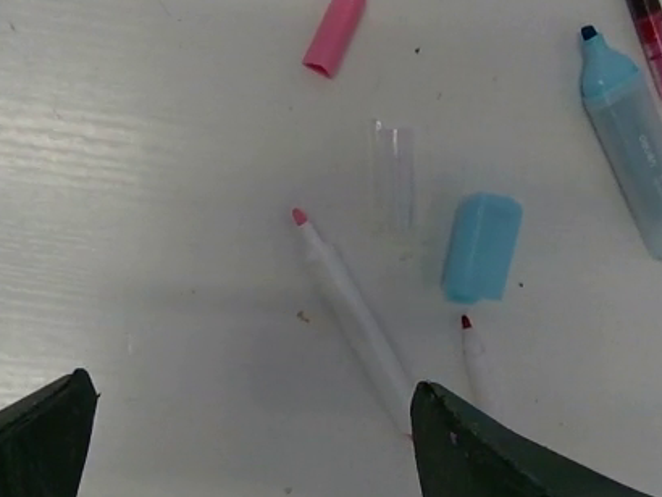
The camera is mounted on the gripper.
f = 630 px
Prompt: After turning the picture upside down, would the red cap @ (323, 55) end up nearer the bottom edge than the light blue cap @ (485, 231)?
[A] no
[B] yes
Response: [B]

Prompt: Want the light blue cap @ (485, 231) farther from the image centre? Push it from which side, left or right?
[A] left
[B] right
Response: [A]

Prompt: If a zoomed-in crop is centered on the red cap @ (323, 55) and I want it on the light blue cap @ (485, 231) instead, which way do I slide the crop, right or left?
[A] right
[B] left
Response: [A]

